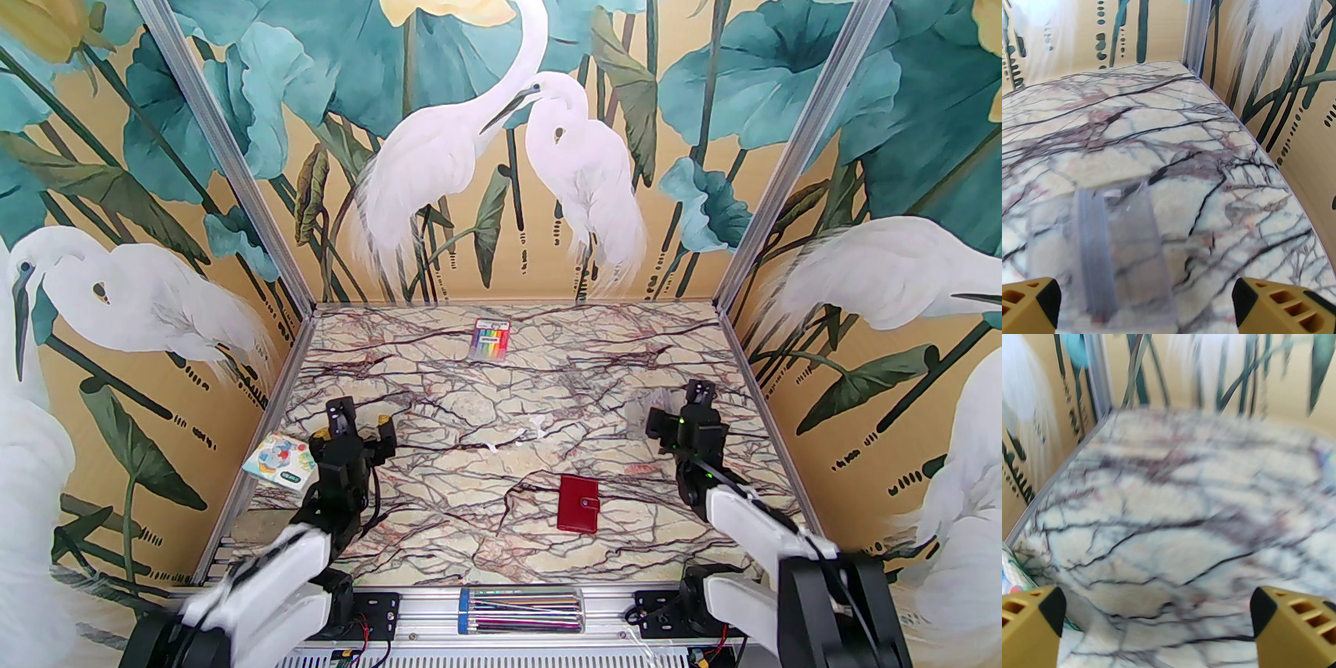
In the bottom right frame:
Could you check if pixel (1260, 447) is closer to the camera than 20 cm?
no
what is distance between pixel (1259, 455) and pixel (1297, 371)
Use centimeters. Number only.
25.2
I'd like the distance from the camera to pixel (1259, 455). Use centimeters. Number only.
34.2
